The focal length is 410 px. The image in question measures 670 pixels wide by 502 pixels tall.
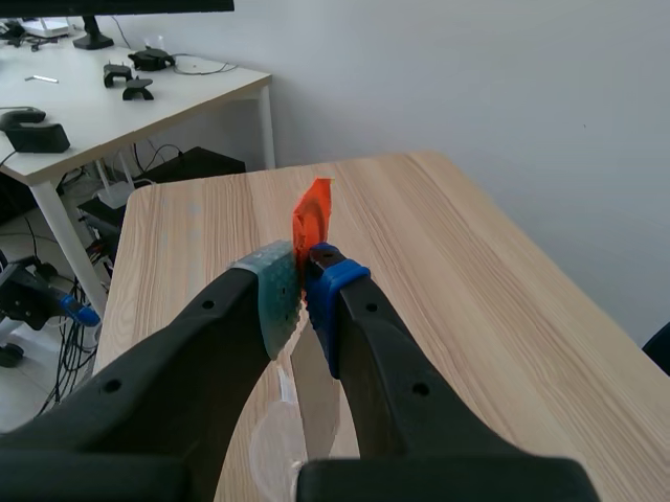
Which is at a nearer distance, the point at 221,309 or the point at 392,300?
the point at 221,309

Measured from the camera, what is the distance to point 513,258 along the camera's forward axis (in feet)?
1.915

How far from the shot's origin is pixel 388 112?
1.038 meters

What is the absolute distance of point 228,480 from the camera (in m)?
0.355

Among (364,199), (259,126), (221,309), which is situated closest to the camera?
(221,309)

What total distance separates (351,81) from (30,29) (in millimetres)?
1237

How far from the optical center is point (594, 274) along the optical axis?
956mm

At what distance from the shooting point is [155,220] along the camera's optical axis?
2.111 ft

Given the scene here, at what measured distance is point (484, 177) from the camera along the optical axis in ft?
3.233

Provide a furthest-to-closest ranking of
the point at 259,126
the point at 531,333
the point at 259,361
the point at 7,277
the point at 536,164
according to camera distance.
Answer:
the point at 259,126 → the point at 536,164 → the point at 531,333 → the point at 7,277 → the point at 259,361

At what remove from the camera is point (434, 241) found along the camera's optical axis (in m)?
0.613

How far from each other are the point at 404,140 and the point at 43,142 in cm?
79.1

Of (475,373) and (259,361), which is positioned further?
(475,373)

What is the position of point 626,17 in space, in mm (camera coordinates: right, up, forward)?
(481, 391, 682)

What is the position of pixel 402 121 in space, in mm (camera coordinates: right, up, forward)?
(153, 320, 1031)

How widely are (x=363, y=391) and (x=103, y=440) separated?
4.5 centimetres

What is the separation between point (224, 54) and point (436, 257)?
1.020 meters

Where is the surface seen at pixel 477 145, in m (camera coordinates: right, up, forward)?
(0.317, 0.240, 0.952)

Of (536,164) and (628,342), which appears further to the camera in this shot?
(536,164)

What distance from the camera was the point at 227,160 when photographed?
1.347 meters

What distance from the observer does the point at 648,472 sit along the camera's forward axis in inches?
14.33

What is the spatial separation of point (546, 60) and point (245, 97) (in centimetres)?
76.0

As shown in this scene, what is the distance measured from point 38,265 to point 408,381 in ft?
5.930
